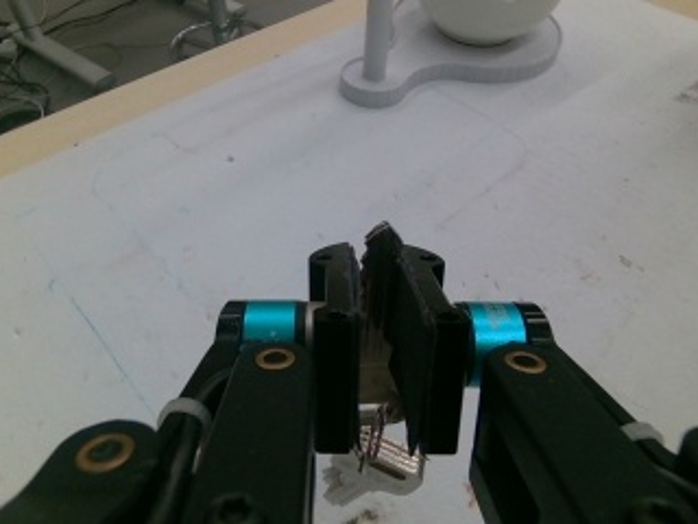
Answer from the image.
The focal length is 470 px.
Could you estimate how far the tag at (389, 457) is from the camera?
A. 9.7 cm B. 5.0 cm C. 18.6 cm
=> A
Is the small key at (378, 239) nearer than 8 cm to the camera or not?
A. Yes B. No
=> B
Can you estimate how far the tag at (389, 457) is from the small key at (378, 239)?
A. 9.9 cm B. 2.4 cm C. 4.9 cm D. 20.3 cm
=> C
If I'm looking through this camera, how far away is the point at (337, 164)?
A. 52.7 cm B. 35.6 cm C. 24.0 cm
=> B
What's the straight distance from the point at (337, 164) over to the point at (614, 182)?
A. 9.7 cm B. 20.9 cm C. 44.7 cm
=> B
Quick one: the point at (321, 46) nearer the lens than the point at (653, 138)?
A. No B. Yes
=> A
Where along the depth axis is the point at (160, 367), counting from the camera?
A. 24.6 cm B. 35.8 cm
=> A
